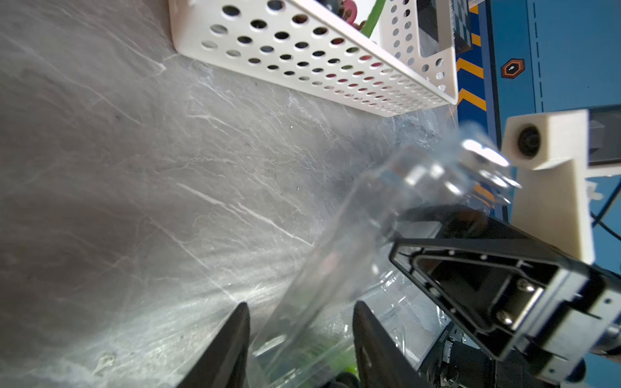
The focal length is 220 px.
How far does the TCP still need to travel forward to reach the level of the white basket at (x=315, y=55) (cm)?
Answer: 11 cm
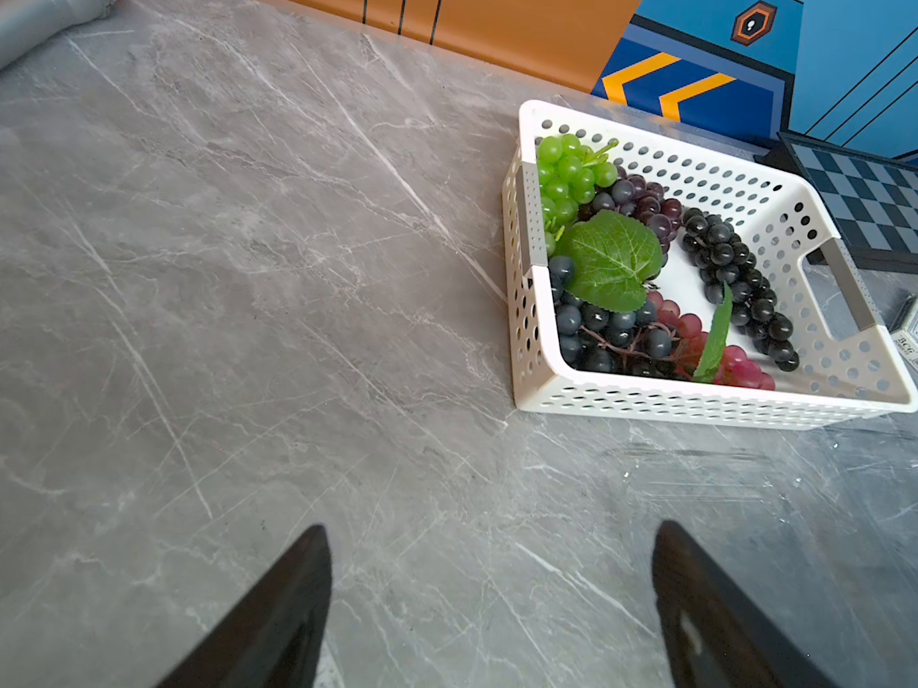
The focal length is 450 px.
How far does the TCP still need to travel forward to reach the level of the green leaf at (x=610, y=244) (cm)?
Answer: 23 cm
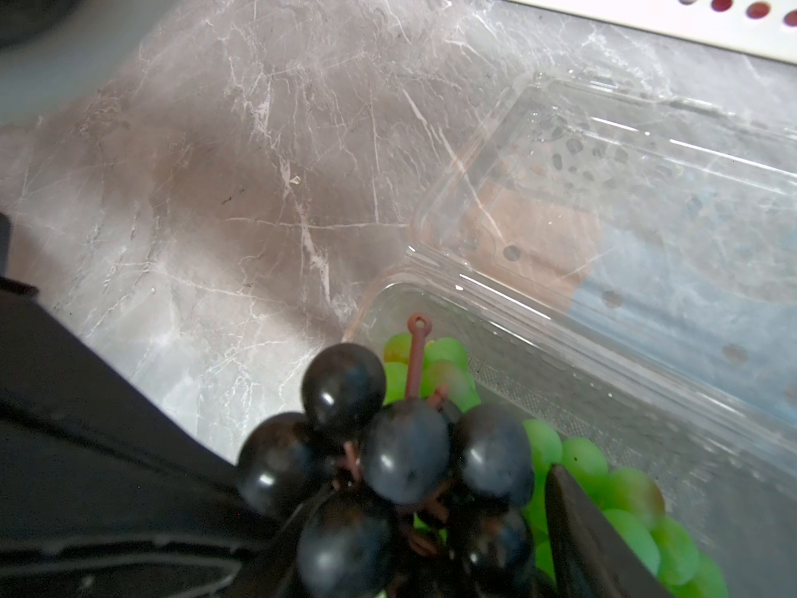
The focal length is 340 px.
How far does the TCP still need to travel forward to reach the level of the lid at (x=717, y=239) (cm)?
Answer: 9 cm
